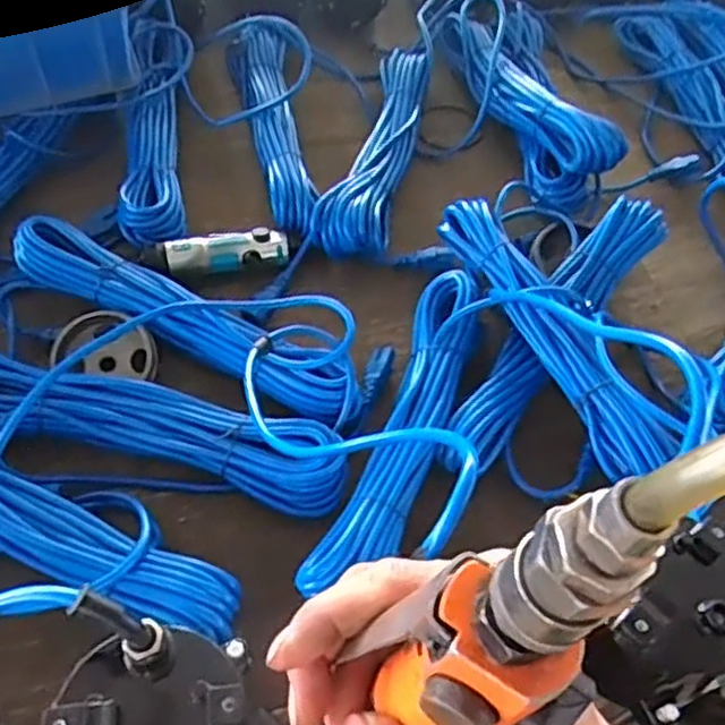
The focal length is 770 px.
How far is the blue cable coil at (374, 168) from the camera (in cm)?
88.3
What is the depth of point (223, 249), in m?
0.77
